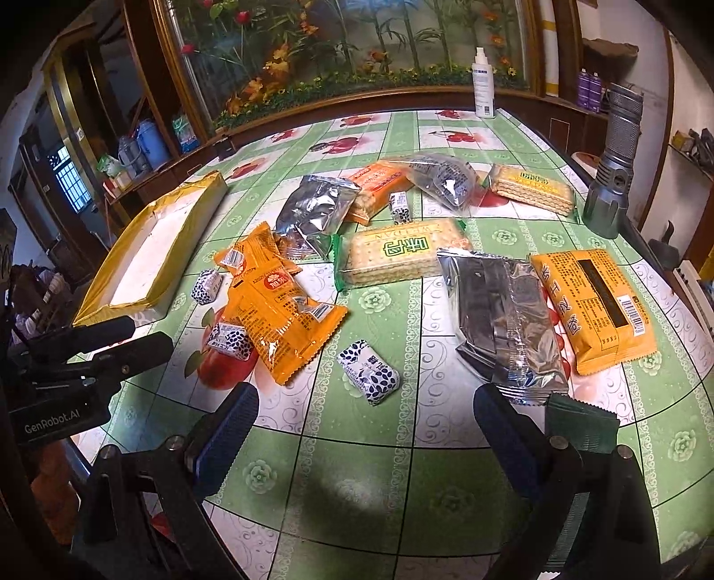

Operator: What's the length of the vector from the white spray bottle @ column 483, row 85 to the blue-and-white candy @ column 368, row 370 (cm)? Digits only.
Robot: 60.8
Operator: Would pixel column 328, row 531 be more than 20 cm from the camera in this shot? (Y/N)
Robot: N.
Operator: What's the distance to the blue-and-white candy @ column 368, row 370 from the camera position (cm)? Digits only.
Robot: 13.8
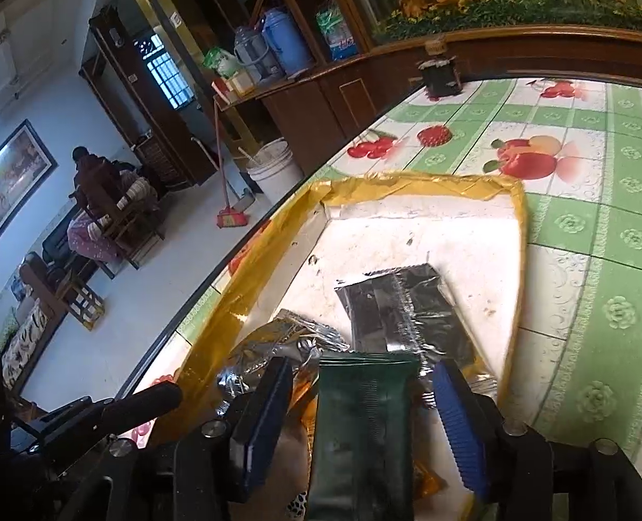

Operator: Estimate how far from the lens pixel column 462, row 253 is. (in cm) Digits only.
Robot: 21.5
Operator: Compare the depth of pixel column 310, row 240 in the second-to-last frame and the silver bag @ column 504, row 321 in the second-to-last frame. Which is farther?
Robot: pixel column 310, row 240 in the second-to-last frame
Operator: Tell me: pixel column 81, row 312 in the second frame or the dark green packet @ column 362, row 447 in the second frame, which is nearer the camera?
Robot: dark green packet @ column 362, row 447 in the second frame
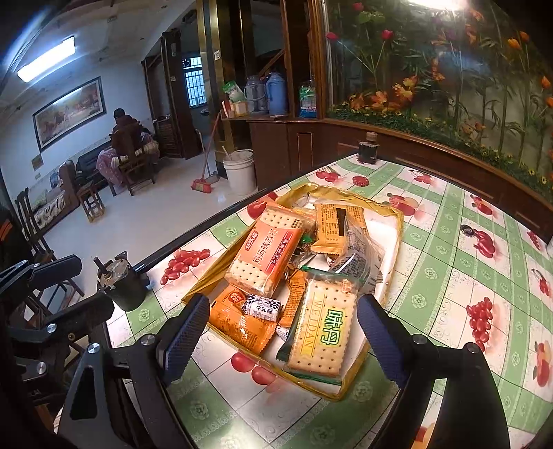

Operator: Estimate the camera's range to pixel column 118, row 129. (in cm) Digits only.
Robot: 184.9
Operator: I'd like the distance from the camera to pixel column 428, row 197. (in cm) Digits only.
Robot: 40.7
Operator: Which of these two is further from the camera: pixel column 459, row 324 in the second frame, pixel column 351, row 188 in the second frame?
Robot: pixel column 351, row 188 in the second frame
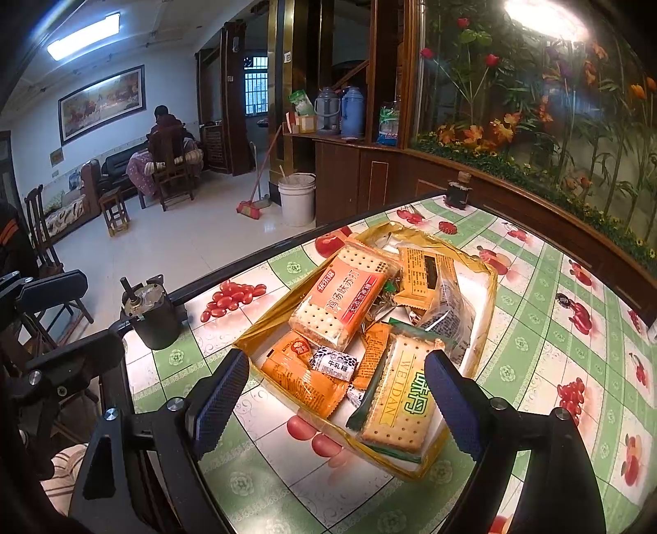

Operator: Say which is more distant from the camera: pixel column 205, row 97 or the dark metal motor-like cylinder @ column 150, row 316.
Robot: pixel column 205, row 97
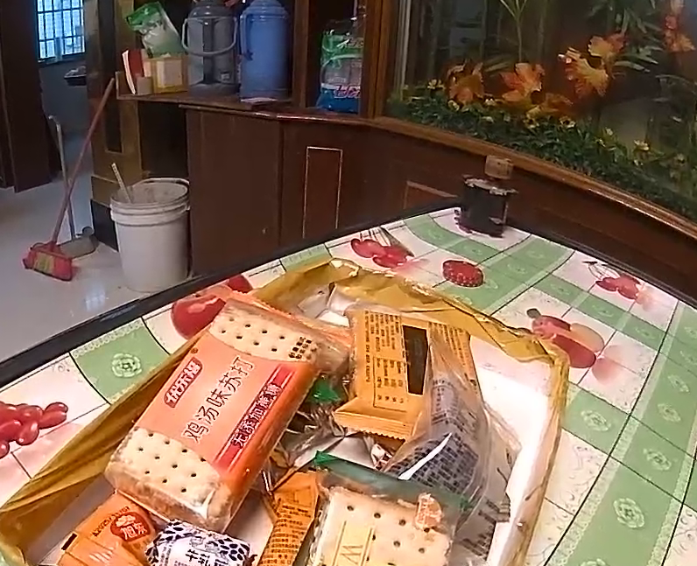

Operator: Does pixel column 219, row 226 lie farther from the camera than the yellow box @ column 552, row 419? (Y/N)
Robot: Y.
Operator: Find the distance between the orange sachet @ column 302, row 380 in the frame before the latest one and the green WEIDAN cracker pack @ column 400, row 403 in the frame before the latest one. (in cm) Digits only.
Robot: 8.1
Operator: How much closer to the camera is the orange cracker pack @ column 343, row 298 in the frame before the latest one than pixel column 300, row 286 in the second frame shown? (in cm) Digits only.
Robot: 3.7
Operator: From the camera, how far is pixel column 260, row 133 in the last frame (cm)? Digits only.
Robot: 152.1
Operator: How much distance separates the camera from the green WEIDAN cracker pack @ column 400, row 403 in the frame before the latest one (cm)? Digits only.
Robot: 16.3
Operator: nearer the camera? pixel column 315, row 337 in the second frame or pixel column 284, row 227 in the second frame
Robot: pixel column 315, row 337 in the second frame
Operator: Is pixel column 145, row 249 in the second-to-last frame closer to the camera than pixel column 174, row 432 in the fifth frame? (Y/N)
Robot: N.
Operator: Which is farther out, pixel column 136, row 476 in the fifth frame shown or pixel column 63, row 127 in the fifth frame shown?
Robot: pixel column 63, row 127 in the fifth frame shown
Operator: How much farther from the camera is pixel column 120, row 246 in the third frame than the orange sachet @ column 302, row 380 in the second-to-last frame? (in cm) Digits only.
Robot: 138.9
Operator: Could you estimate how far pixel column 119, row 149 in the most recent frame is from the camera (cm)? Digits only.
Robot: 208.4
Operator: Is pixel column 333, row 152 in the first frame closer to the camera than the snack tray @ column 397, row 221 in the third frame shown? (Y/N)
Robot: N.
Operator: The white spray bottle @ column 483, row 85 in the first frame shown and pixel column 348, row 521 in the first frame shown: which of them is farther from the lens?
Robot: white spray bottle @ column 483, row 85 in the first frame shown
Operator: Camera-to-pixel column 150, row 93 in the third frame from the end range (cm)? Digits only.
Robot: 308.7
